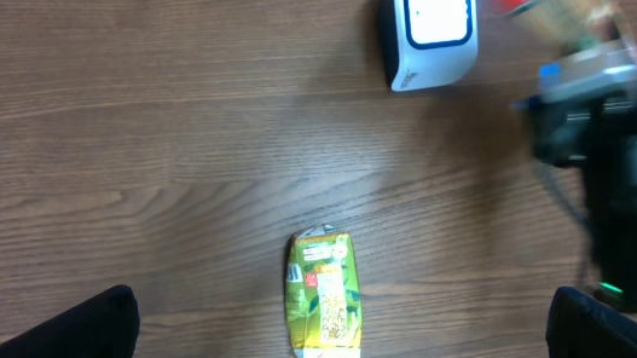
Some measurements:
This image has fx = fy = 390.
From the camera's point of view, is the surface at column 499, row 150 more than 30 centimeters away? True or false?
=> true
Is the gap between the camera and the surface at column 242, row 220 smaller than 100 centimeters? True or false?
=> true
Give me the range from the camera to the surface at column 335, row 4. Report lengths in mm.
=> about 450 millimeters
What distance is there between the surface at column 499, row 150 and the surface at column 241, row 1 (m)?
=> about 0.344 meters
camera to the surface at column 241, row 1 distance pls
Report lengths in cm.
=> about 43.7 centimeters
